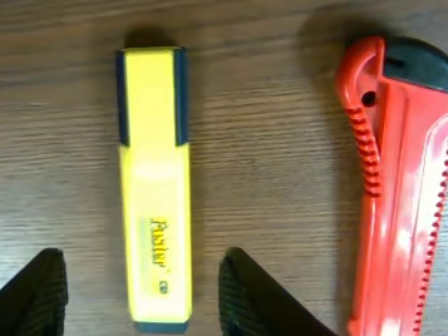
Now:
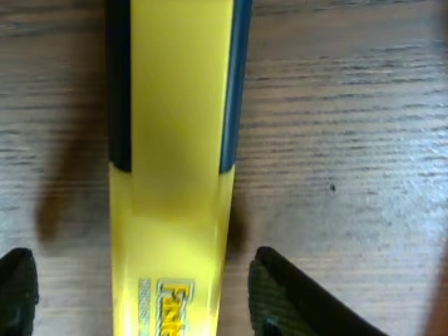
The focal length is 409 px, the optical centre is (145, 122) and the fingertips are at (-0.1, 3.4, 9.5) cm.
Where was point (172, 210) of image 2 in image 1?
[153, 169]
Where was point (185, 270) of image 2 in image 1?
[164, 208]
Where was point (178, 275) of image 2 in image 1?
[161, 213]
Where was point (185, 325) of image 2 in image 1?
[168, 247]
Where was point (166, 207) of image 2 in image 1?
[150, 169]
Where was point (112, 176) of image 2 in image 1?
[119, 149]
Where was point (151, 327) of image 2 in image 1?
[147, 250]
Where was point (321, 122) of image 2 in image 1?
[240, 120]
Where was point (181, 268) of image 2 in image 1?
[162, 207]
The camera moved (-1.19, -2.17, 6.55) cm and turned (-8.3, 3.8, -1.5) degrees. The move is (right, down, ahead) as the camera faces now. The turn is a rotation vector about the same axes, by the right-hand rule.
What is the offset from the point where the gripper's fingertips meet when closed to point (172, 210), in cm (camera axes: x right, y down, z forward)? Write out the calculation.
Same point in image 1: (153, 169)
Lens distortion: small
With the camera's turn undone = (153, 169) rotated by (8.3, -3.8, 1.5) degrees = (125, 109)
Disparity in y = 109 - 210 = -101 px
Pixels from centre = 109 - 122 = -13 px
Depth = (focal length * move down - pixels from centre * move ahead) / disparity = (409 * (-2.17) - (-13) * 6.55) / (-101) = (-887.53 - (-85.15)) / (-101) = -802.38 / (-101) = 7.9 cm
Right of the camera = (x - centre x) * depth / focal length = (172 - 145) * 7.9 / 409 = 0.5 cm
Down from the camera = (y - centre y) * depth / focal length = (210 - 122) * 7.9 / 409 = 1.7 cm
Offset = (right, down, depth) - fingertips = (0.5, 1.7, 7.9) - (-0.1, 3.4, 9.5) = (0.6, -1.7, -1.6) cm
Between the fingers? no
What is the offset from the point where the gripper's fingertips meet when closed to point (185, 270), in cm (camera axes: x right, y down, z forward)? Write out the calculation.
Same point in image 1: (164, 208)
Lens distortion: small
With the camera's turn undone = (164, 208) rotated by (8.3, -3.8, 1.5) degrees = (135, 148)
Disparity in y = 148 - 270 = -122 px
Pixels from centre = 148 - 122 = 26 px
Depth = (focal length * move down - pixels from centre * move ahead) / disparity = (409 * (-2.17) - 26 * 6.55) / (-122) = (-887.53 - 170.3) / (-122) = -1057.83 / (-122) = 8.7 cm
Right of the camera = (x - centre x) * depth / focal length = (185 - 145) * 8.7 / 409 = 0.9 cm
Down from the camera = (y - centre y) * depth / focal length = (270 - 122) * 8.7 / 409 = 3.1 cm
Offset = (right, down, depth) - fingertips = (0.9, 3.1, 8.7) - (-0.1, 3.4, 9.5) = (1.0, -0.3, -0.8) cm
Between the fingers? yes
